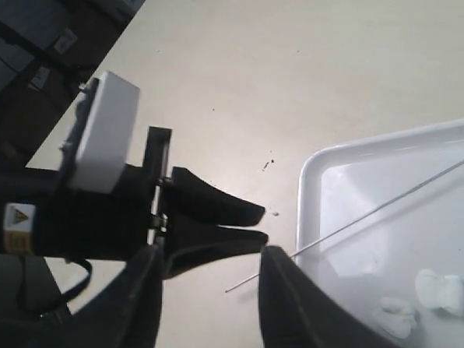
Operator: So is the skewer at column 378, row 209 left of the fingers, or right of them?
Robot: right
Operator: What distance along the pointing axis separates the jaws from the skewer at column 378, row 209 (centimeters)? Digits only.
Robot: 19.5
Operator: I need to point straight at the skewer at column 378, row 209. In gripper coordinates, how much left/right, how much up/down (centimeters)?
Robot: right 14.4 and down 7.4
